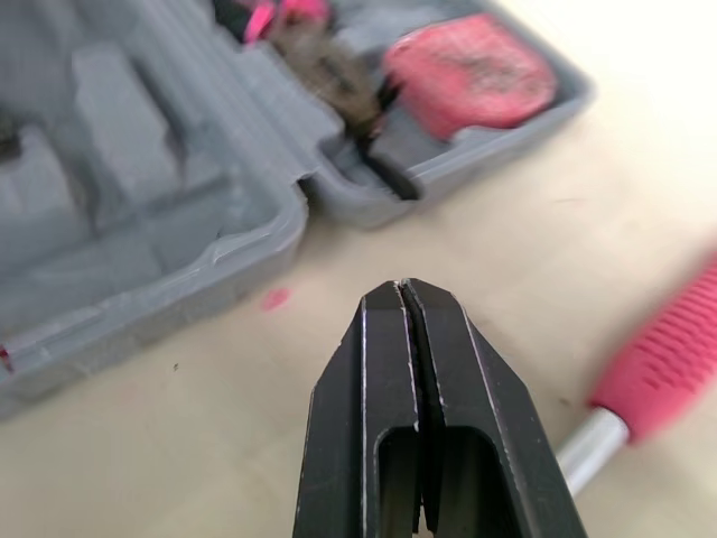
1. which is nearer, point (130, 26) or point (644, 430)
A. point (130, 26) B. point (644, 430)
B
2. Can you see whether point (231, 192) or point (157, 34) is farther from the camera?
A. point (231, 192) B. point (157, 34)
B
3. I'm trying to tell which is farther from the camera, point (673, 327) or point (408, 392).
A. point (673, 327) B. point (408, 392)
A
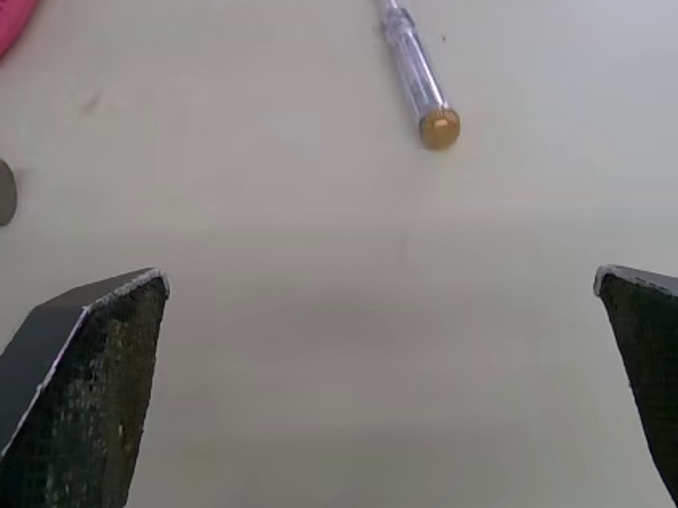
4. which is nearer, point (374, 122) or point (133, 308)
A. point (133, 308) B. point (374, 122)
A
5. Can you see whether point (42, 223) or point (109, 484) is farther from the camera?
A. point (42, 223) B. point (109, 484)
A
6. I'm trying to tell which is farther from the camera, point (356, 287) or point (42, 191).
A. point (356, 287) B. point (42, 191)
B
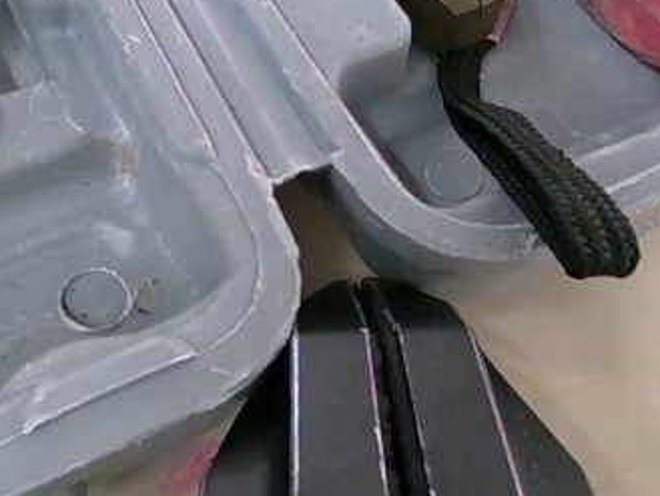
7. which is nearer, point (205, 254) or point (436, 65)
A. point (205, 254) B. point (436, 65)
A
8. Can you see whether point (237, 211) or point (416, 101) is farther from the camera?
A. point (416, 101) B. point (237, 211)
A
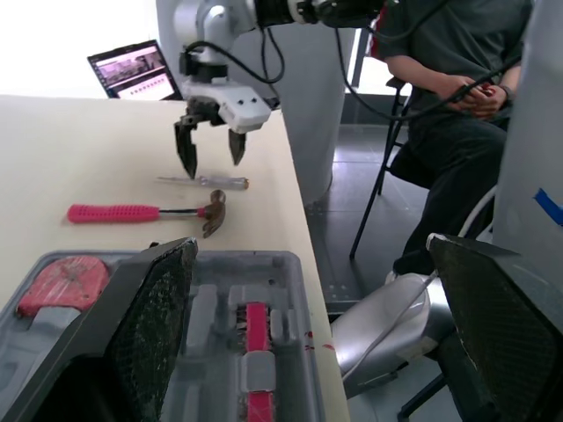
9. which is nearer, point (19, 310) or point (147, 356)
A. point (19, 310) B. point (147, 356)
B
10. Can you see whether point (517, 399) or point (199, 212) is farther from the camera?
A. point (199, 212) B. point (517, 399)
A
